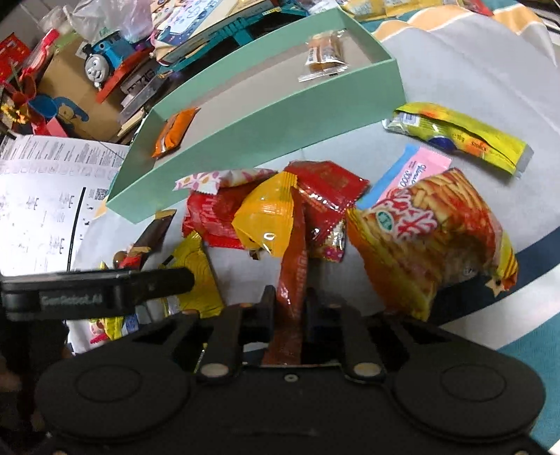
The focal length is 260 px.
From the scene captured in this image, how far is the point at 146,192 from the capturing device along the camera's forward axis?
0.910 feet

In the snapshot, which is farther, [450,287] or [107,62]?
[107,62]

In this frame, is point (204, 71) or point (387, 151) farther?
point (204, 71)

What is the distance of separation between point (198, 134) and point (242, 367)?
0.37 metres

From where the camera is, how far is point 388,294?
0.390 feet

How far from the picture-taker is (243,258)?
208 millimetres

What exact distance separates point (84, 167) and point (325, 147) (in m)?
0.74

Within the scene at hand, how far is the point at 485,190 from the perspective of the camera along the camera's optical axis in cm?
13.8

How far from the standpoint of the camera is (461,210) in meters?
0.10

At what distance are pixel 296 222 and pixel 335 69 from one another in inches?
8.63

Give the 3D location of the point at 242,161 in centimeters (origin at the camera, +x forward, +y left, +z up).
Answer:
(24.9, 4.7, 6.8)

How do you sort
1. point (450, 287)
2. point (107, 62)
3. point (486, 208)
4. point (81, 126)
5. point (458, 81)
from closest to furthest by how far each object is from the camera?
point (486, 208) → point (450, 287) → point (458, 81) → point (107, 62) → point (81, 126)

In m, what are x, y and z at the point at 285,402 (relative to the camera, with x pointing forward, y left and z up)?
(0.046, 0.001, -0.036)

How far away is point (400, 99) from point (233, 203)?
0.17 m

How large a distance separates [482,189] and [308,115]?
0.490 feet

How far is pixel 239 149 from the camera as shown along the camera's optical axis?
235mm

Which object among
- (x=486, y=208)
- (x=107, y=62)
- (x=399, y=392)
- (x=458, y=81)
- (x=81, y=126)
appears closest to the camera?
(x=399, y=392)

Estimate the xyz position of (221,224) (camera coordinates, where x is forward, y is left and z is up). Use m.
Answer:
(0.208, 0.056, 0.005)

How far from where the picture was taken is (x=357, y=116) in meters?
0.20

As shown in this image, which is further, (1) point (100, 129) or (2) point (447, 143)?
(1) point (100, 129)

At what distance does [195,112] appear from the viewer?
0.40 m

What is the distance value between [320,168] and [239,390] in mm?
167

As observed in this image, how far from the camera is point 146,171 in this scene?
1.231 feet
